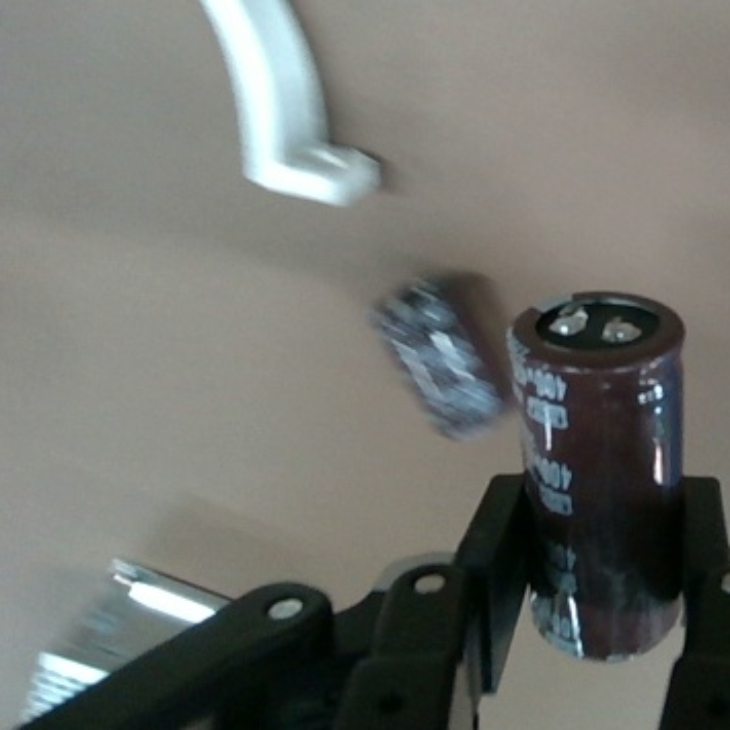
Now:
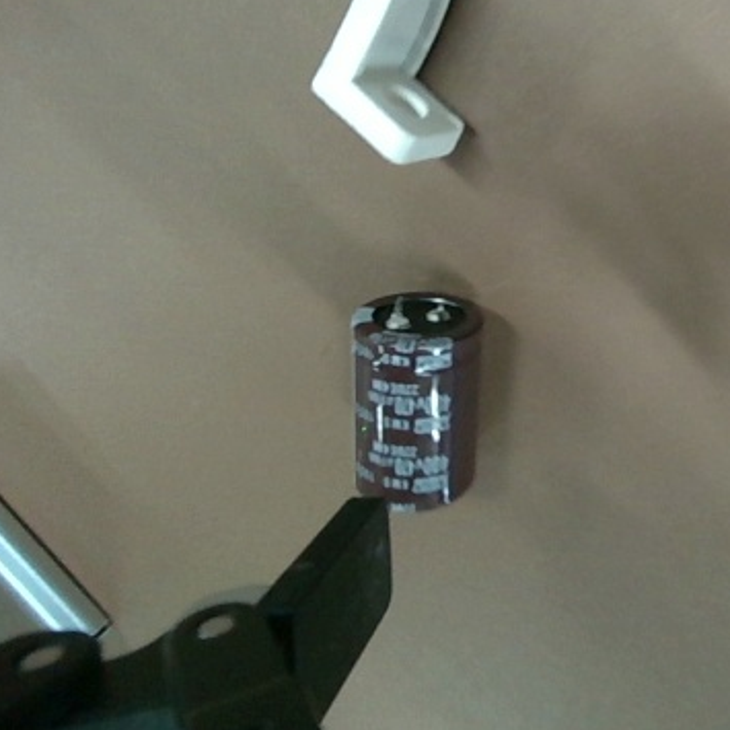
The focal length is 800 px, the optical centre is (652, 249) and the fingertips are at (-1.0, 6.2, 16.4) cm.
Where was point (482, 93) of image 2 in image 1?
[373, 128]
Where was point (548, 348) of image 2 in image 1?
[521, 279]
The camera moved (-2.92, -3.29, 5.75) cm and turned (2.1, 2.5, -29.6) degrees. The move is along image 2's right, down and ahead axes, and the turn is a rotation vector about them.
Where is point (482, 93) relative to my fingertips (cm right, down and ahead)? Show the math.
Same point in image 1: (373, 128)
Lens distortion: small
With the camera's turn undone = (373, 128) rotated by (-2.1, -2.5, 29.6) degrees = (427, 24)
Parallax in y = 24 - 93 = -69 px
Pixels from centre = 24 - 249 = -225 px
Depth = (focal length * move down - pixels from centre * move ahead) / parallax = (800 * (-3.29) - (-225) * 5.75) / (-69) = (-2632 - (-1293.75)) / (-69) = -1338.25 / (-69) = 19.4 cm
Right of the camera = (x - centre x) * depth / focal length = (482 - 652) * 19.4 / 800 = -4.1 cm
Down from the camera = (y - centre y) * depth / focal length = (93 - 249) * 19.4 / 800 = -3.8 cm
From the fingertips = (right, down, depth) - fingertips = (-4.1, -3.8, 19.4) - (-1.0, 6.2, 16.4) = (-3.1, -10.0, 3.0) cm
Would closing now pinch that exact spot? no
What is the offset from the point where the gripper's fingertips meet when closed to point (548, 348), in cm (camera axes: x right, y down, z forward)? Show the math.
Same point in image 1: (521, 279)
Lens distortion: small
With the camera's turn undone = (521, 279) rotated by (-2.1, -2.5, 29.6) degrees = (481, 229)
Parallax in y = 229 - 348 = -119 px
Pixels from centre = 229 - 249 = -20 px
Depth = (focal length * move down - pixels from centre * move ahead) / parallax = (800 * (-3.29) - (-20) * 5.75) / (-119) = (-2632 - (-115)) / (-119) = -2517 / (-119) = 21.2 cm
Right of the camera = (x - centre x) * depth / focal length = (548 - 652) * 21.2 / 800 = -2.8 cm
Down from the camera = (y - centre y) * depth / focal length = (348 - 249) * 21.2 / 800 = 2.6 cm
From the fingertips = (right, down, depth) - fingertips = (-2.8, 2.6, 21.2) - (-1.0, 6.2, 16.4) = (-1.8, -3.6, 4.8) cm
Would closing now pinch that exact spot? no
